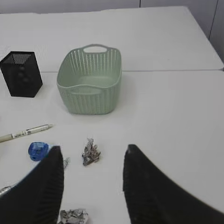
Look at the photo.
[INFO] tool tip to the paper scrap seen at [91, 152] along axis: 0.281 metres
